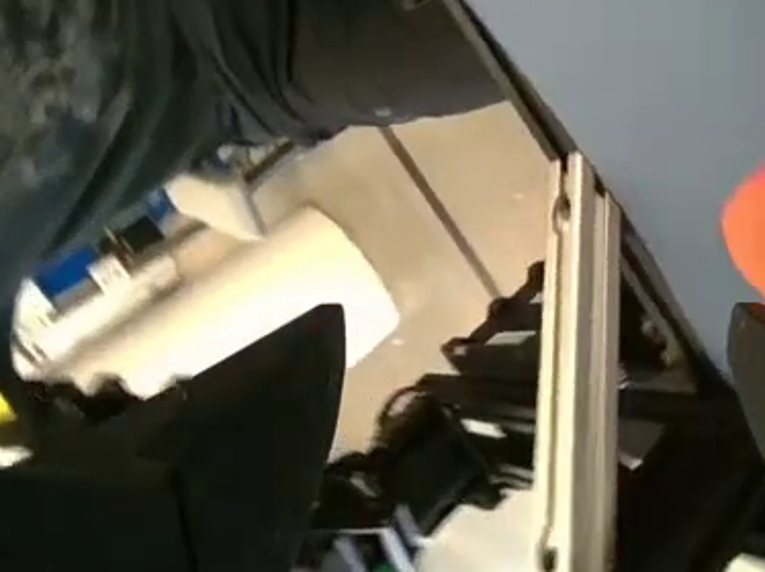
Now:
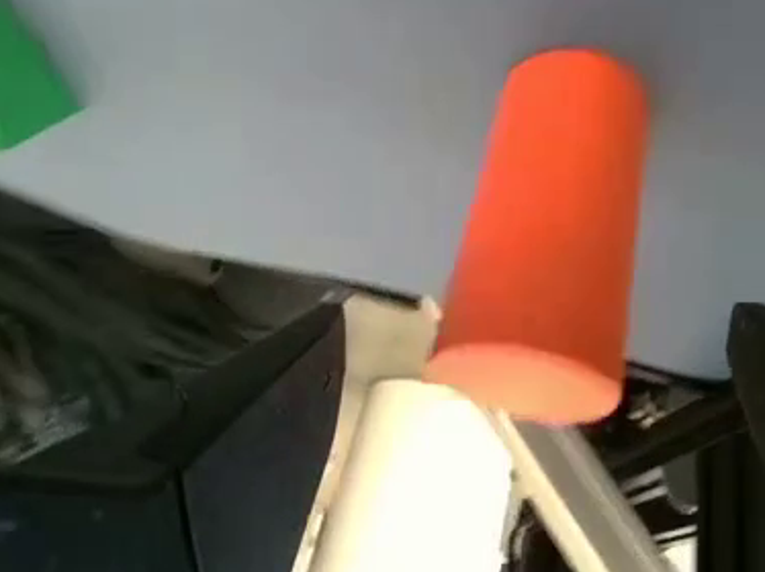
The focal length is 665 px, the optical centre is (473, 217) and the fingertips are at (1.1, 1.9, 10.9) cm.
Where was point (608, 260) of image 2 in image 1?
out of view
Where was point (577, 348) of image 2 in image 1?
out of view
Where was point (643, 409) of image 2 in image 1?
[668, 351]
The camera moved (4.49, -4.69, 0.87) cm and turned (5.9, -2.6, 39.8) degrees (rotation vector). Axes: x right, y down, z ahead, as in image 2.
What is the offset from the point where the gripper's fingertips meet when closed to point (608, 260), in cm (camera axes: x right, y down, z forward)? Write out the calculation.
Match in image 1: out of view, so can't triangulate
Estimated depth ≈ 10.3 cm
Right of the camera = (x − centre x) × depth ÷ focal length = (608 − 473) × 10.3 ÷ 665 = 2.1 cm
Down from the camera = (y − centre y) × depth ÷ focal length = (260 − 217) × 10.3 ÷ 665 = 0.7 cm
From the fingertips = (right, down, depth) − fingertips = (2.1, 0.7, 10.3) − (1.1, 1.9, 10.9) = (1.0, -1.2, -0.6) cm
Would closing now pinch that exact spot? maybe
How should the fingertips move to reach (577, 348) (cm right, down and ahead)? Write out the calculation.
Match in image 1: out of view, so can't triangulate
Estimated depth ≈ 9.2 cm
Right of the camera = (x − centre x) × depth ÷ focal length = (577 − 473) × 9.2 ÷ 665 = 1.4 cm
Down from the camera = (y − centre y) × depth ÷ focal length = (348 − 217) × 9.2 ÷ 665 = 1.8 cm
From the fingertips = (right, down, depth) − fingertips = (1.4, 1.8, 9.2) − (1.1, 1.9, 10.9) = (0.3, -0.1, -1.7) cm
Would closing now pinch that exact spot? yes
